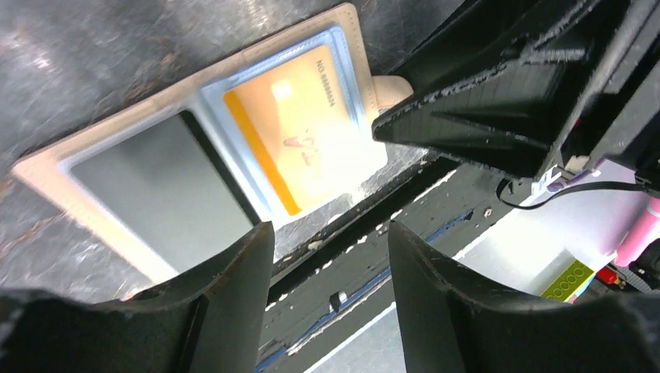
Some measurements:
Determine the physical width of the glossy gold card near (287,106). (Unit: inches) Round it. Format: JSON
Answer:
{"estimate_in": 2}
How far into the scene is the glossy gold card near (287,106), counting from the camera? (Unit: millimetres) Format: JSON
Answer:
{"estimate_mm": 163}
